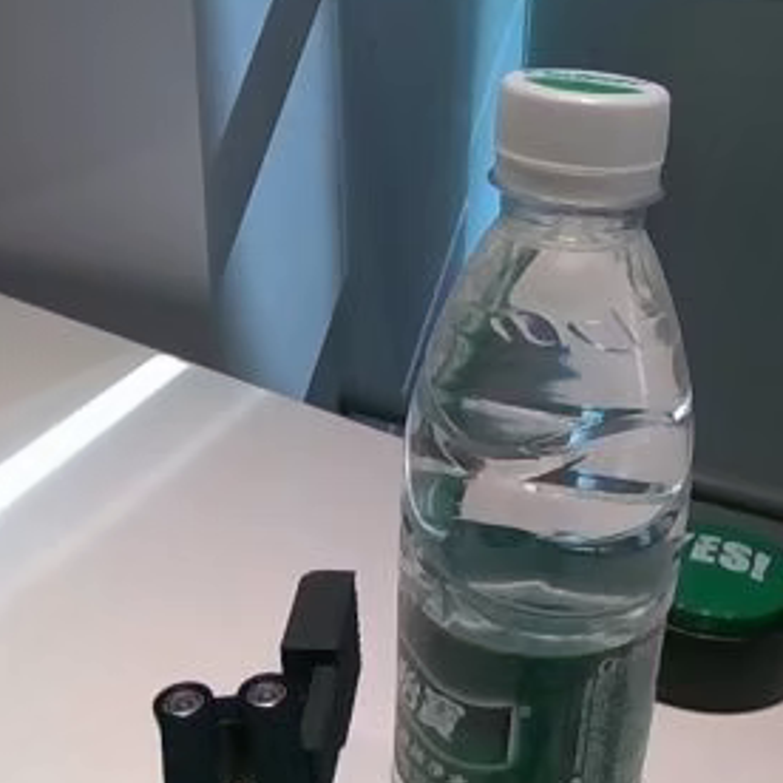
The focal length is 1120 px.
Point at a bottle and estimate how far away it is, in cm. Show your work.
Position in the image: (548, 426)
Endpoints: (408, 454), (688, 467)
Size in the image = sqrt((688 - 408)^2 + (467 - 454)^2) = 280 px
True size ≈ 5.5 cm
Depth = focal length * true size / size in the image = 1120 * 5.5 / 280 = 22.0 cm
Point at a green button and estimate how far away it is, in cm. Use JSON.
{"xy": [736, 577], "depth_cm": 40.7}
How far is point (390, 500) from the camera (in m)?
0.51
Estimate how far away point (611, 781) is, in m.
0.25
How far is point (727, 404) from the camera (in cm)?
101.6
